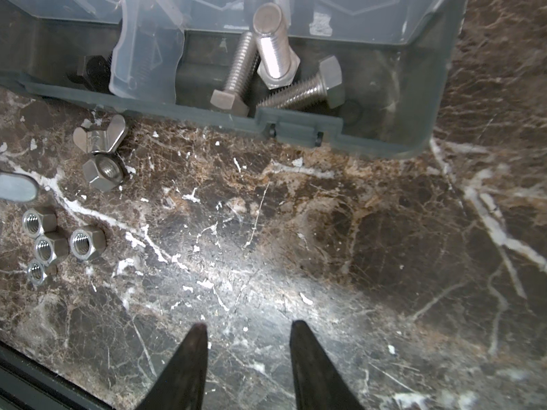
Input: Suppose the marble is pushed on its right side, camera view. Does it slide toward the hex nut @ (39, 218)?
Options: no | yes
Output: yes
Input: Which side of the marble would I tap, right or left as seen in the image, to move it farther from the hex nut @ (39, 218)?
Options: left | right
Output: left
